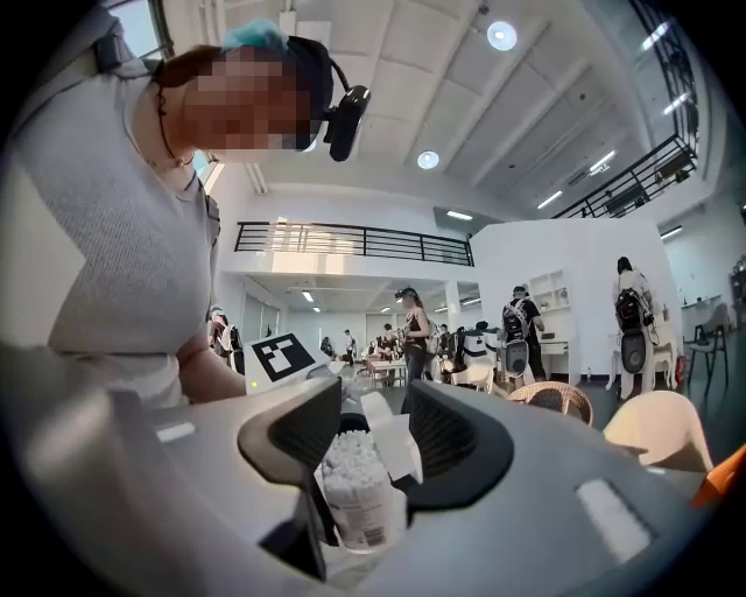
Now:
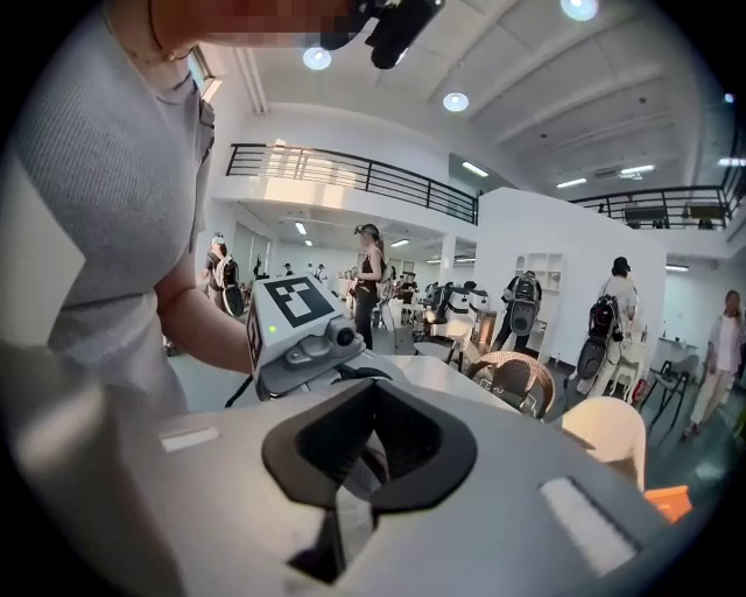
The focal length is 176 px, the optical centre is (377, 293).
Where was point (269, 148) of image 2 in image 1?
[272, 226]
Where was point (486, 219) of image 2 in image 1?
[481, 258]
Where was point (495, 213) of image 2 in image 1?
[488, 250]
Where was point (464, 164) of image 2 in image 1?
[449, 214]
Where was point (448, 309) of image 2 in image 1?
[465, 354]
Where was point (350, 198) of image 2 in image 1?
[351, 264]
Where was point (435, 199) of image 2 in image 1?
[429, 252]
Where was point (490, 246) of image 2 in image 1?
[491, 283]
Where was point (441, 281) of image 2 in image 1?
[451, 328]
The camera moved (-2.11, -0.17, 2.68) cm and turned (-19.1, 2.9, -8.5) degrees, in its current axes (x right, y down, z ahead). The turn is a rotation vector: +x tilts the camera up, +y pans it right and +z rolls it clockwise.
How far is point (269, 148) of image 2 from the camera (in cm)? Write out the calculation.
Match in image 1: (272, 226)
Lens distortion: too large to triangulate
Depth ≈ 278.8 cm
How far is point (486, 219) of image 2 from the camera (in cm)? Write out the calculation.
Match in image 1: (481, 258)
Lens distortion: too large to triangulate
Depth ≈ 378.5 cm
